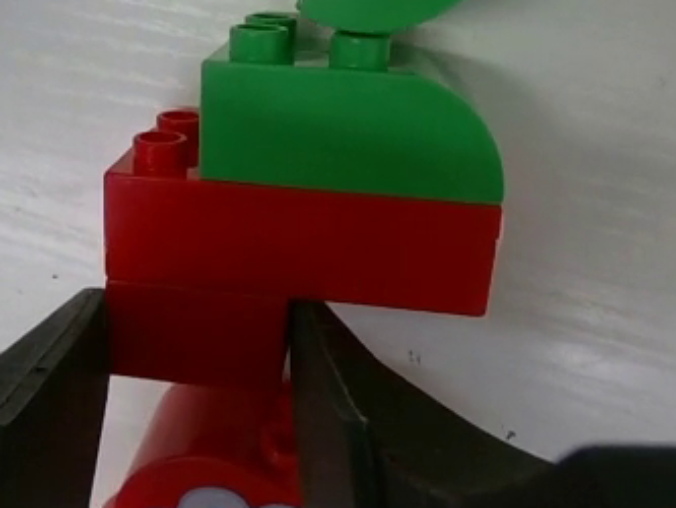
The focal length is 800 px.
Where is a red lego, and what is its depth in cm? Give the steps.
Pixel: (181, 228)
Opposite edges: (103, 191), (499, 229)
Size in pixels = sqrt((499 - 103)^2 + (229 - 191)^2) = 398 px
Physical size ≈ 6.3 cm
Distance = focal length * physical size / size in pixels = 800 * 6.3 / 398 = 12.7 cm
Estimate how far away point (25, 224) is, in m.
0.17
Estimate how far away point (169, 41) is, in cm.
15.4
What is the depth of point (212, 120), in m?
0.12
